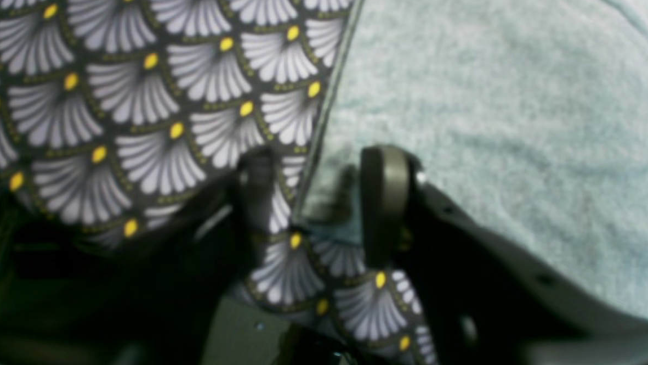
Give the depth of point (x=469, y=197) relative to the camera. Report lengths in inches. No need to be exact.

5 inches

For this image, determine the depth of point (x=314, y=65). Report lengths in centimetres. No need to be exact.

12 centimetres

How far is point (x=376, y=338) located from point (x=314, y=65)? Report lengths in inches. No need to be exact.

5 inches

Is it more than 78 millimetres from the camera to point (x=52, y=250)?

yes

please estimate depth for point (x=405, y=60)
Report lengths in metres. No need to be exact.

0.13 metres

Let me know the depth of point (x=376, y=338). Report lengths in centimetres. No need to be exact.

12 centimetres

